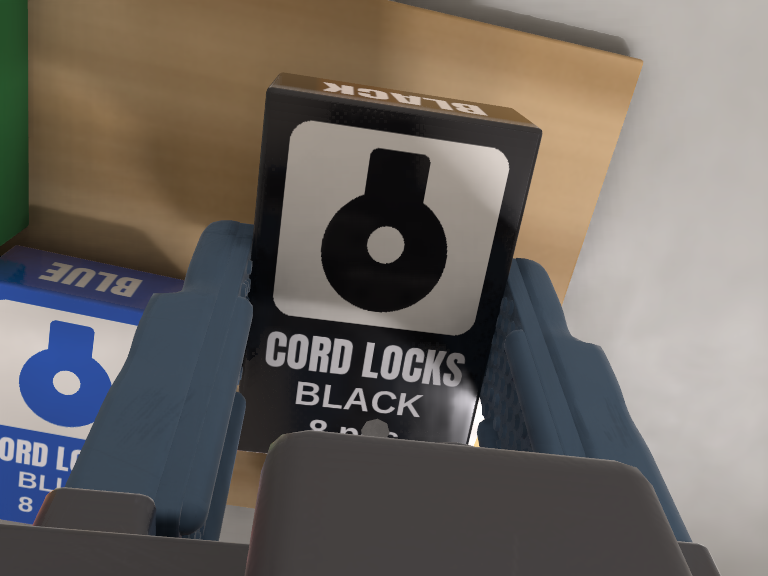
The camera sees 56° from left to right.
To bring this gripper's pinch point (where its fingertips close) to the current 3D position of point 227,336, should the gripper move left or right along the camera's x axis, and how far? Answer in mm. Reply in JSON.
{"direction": "left", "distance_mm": 22}

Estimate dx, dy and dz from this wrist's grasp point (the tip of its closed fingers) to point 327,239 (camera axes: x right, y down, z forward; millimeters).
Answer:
(-8, -11, -20)

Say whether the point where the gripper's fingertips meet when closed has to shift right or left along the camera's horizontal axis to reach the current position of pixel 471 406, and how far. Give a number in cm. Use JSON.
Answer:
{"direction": "right", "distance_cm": 2.2}

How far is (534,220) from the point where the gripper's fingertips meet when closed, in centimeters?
7.5

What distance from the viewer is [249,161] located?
0.20m

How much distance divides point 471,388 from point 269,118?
6.9 centimetres

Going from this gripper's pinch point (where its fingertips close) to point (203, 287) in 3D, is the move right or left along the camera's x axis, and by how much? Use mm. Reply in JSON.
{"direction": "left", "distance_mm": 28}

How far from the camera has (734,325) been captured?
23.9cm

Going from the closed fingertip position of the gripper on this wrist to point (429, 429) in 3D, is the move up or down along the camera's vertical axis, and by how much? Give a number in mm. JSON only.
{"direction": "down", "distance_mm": 30}

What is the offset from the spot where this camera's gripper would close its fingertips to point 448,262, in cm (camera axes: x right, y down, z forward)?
(1.6, -0.6, -1.7)

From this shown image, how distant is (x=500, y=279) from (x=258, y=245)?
4.8 centimetres

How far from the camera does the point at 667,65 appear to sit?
20.6 cm

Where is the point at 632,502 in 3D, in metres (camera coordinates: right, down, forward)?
(0.019, 0.016, 0.054)

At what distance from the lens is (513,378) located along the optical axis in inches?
4.87

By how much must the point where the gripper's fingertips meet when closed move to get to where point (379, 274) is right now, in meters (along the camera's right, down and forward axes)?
(0.002, -0.004, -0.017)

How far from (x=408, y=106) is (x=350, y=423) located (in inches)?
2.66

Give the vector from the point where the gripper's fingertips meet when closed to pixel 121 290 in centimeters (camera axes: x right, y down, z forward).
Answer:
(-7.0, -0.1, 3.9)

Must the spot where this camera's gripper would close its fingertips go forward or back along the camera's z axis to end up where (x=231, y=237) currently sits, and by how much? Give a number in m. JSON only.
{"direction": "back", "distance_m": 0.018}

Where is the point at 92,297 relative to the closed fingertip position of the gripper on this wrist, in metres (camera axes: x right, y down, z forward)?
(-0.074, 0.001, 0.031)

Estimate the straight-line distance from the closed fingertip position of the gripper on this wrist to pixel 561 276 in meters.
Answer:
0.08
